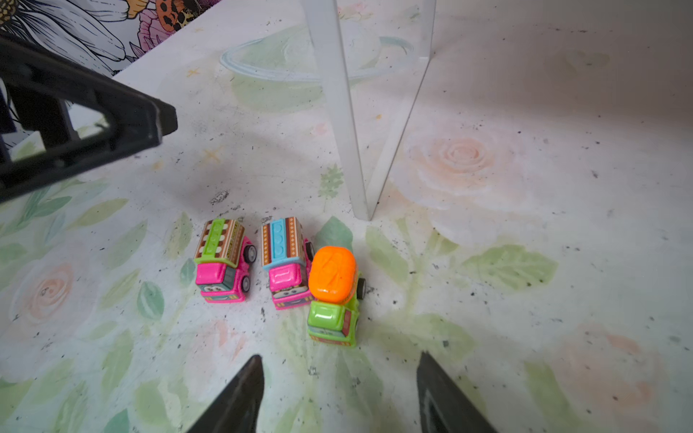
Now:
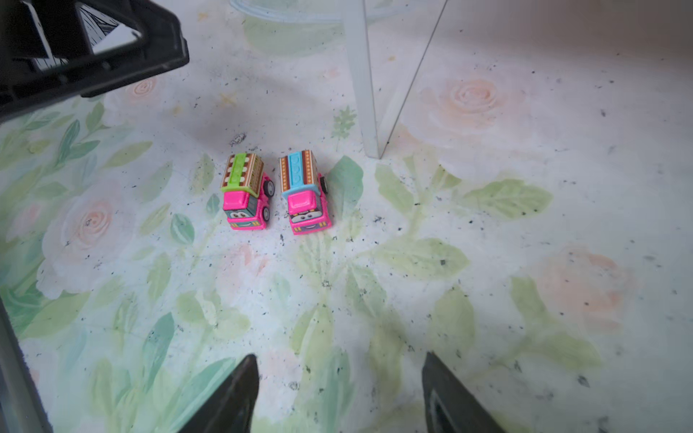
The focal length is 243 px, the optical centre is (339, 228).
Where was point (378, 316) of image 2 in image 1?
[374, 415]
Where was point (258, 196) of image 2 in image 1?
[236, 266]
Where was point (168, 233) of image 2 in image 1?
[134, 305]
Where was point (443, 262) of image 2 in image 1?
[446, 344]
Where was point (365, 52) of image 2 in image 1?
[351, 126]
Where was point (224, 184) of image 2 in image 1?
[199, 254]
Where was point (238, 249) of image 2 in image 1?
[212, 326]
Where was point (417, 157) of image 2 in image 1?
[409, 219]
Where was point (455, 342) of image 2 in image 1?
out of view
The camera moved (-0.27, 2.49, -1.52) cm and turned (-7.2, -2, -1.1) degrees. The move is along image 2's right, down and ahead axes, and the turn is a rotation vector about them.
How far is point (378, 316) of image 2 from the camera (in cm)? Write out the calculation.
In image 1: (374, 415)
Lens distortion: small, but non-square pixels can throw off triangulation
Estimated depth ≈ 15.7 cm
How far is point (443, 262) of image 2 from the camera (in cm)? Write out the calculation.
In image 1: (446, 344)
Lens distortion: small, but non-square pixels can throw off triangulation
Estimated depth ≈ 16.1 cm
